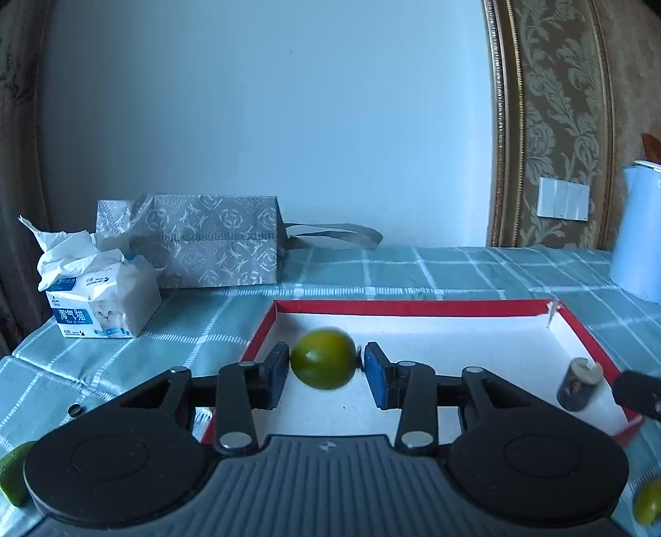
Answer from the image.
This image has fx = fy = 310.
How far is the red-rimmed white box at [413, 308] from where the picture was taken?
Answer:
Estimated at 0.300 meters.
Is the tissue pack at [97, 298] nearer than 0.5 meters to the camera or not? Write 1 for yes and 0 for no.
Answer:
1
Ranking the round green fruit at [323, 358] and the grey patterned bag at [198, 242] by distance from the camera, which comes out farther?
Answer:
My answer is the grey patterned bag.
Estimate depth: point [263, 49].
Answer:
Around 0.538 meters.
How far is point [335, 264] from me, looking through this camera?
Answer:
0.472 meters, roughly.
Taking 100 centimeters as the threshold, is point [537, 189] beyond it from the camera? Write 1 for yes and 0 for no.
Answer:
0
